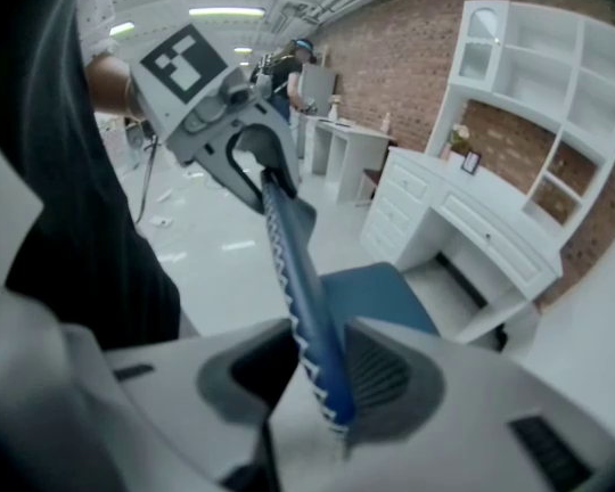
### What's the camera's distance to point (449, 264)?
roughly 1.18m

### What's the camera's distance to point (369, 237)?
roughly 1.23m

### What's the camera's distance to point (363, 191)?
roughly 1.74m

### What's the camera's distance to point (228, 293)?
roughly 0.97m

